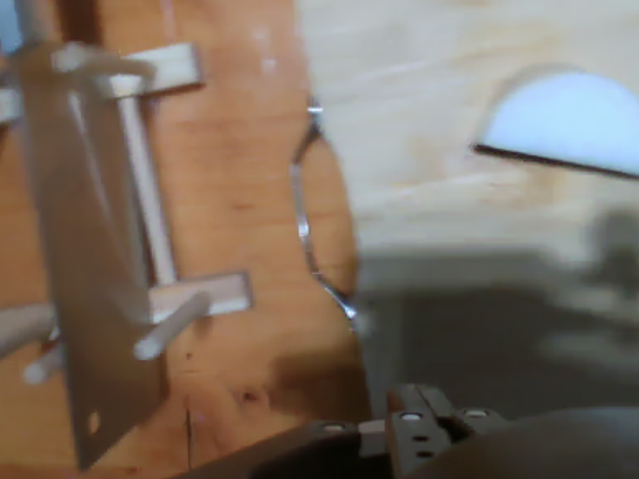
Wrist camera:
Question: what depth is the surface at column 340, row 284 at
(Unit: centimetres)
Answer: ~38.6 cm

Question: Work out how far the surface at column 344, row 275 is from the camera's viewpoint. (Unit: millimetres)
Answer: ~385 mm

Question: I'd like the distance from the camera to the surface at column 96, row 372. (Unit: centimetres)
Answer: ~32.1 cm

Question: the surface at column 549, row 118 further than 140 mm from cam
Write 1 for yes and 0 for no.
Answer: 1

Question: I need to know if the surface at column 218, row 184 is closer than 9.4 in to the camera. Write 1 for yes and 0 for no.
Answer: 0

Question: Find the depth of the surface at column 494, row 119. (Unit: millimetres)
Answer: ~326 mm

